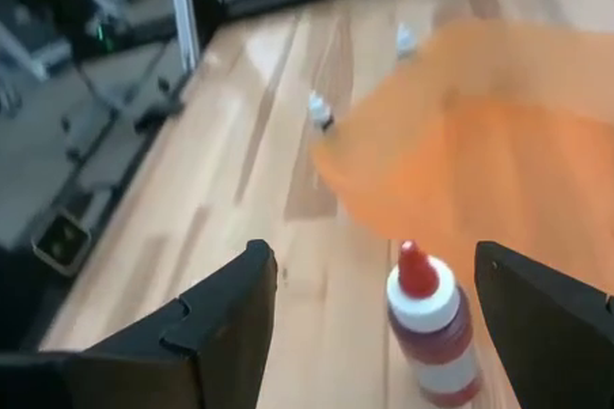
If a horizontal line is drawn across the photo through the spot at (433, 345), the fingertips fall above it.
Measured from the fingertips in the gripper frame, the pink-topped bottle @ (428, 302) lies 2.5 cm right, 4.5 cm down and 4.3 cm forward.
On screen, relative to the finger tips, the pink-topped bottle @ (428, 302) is lower.
